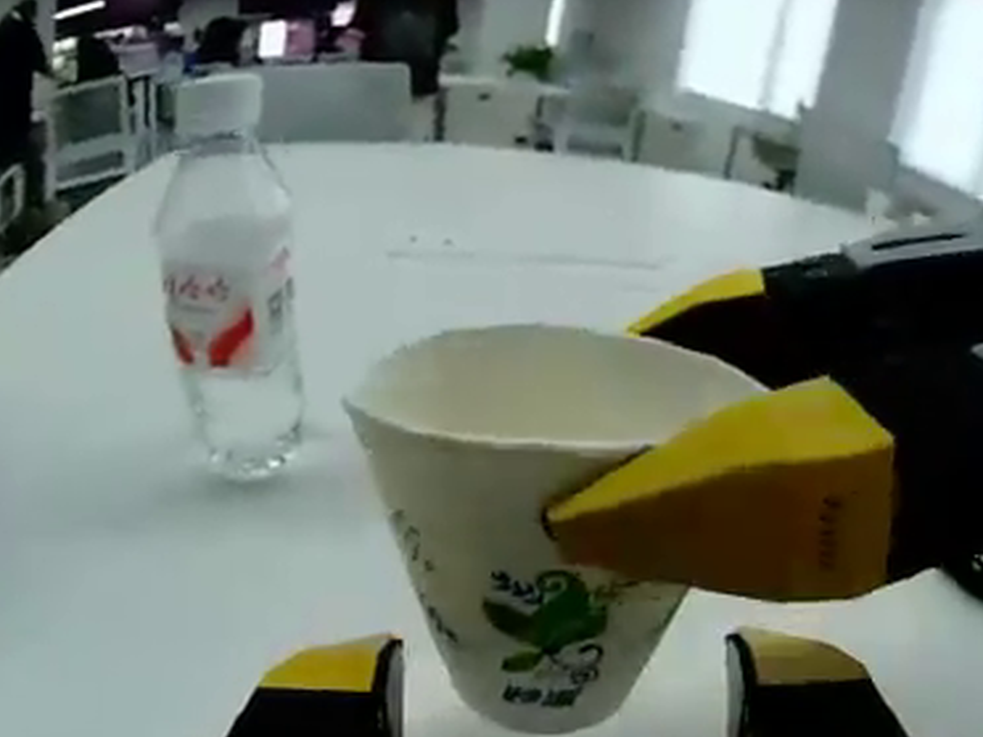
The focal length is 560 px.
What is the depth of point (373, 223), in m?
0.55
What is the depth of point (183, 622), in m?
0.17
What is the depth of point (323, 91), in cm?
94.4
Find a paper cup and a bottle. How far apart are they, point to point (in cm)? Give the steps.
Paper cup: at (453, 397), depth ≈ 12.3 cm
Bottle: at (223, 220), depth ≈ 17.3 cm
Offset in the image plane ≈ 11.7 cm
Depth offset = 17.3 − 12.3 = 5.0 cm
Distance = √(offset in the image plane² + depth offset²) = √(11.7² + 5.0²) = 12.7 cm
